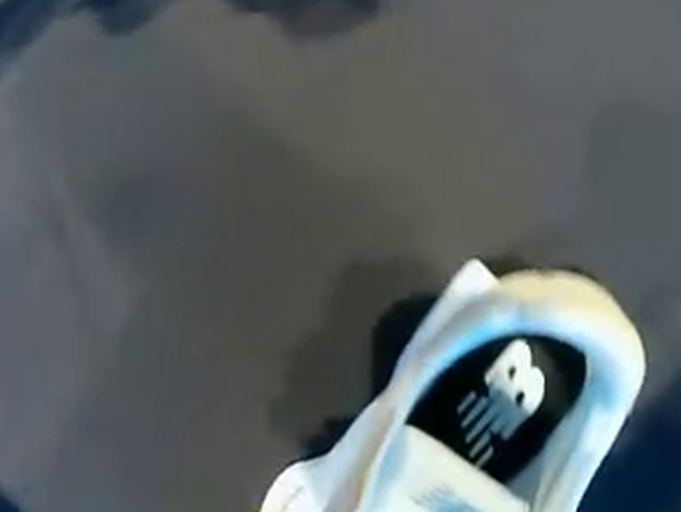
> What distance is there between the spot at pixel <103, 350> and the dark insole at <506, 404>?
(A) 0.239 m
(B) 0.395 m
A
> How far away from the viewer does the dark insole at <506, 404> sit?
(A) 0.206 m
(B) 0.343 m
A
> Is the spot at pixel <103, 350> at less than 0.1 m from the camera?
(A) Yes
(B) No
B
